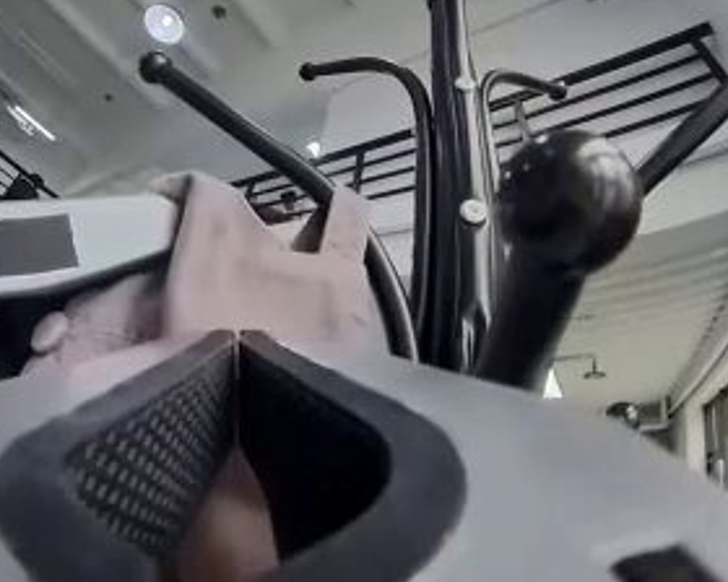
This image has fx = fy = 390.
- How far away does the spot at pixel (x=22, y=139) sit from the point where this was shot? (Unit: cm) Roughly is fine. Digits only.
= 615
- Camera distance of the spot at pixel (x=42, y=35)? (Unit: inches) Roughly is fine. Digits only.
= 153
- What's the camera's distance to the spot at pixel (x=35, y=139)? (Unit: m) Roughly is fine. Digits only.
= 6.30
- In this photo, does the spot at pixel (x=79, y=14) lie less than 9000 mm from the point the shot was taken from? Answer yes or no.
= Yes
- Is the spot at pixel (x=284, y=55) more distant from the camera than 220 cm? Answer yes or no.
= Yes
